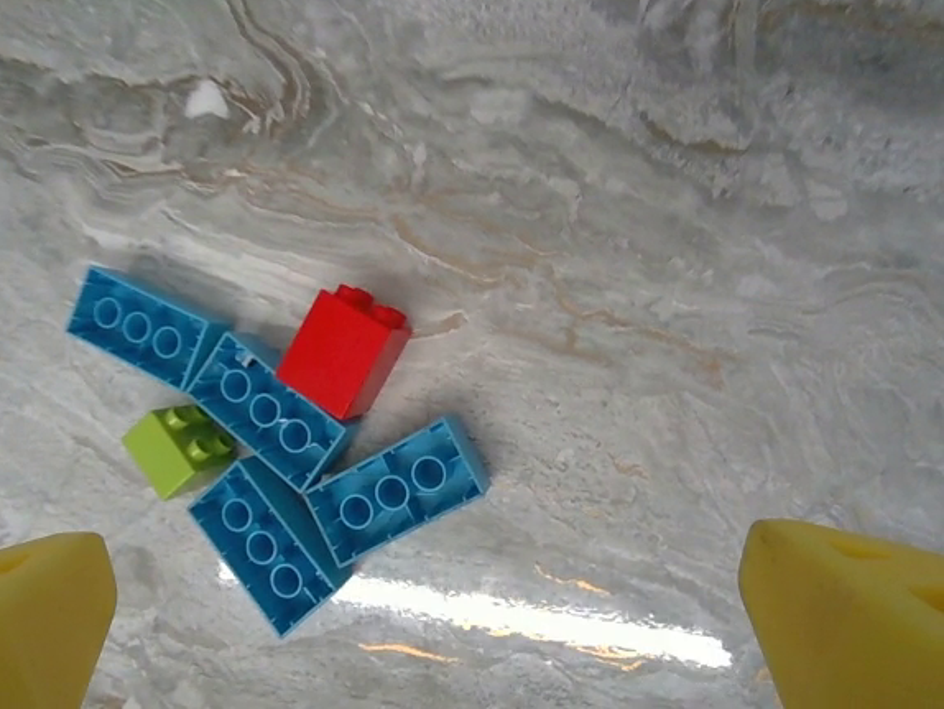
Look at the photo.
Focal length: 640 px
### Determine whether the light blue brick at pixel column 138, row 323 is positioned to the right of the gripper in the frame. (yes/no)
No

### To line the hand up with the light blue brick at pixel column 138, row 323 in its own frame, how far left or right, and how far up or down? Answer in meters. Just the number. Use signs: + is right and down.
-0.120, 0.047

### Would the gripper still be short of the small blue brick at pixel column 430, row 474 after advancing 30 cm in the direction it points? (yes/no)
No

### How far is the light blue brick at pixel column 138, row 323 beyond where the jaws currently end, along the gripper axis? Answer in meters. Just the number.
0.175

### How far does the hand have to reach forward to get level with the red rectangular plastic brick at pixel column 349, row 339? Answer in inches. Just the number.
5.5

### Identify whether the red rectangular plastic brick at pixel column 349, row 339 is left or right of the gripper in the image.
left

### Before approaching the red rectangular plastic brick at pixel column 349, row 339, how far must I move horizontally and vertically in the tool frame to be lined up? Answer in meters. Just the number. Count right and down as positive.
-0.026, 0.037

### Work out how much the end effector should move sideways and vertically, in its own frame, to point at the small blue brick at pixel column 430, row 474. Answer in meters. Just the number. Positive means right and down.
0.003, 0.085

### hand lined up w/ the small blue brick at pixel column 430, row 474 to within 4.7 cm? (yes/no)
No

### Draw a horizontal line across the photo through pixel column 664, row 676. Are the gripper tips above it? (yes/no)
Yes

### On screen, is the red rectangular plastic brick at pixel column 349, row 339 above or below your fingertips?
Above

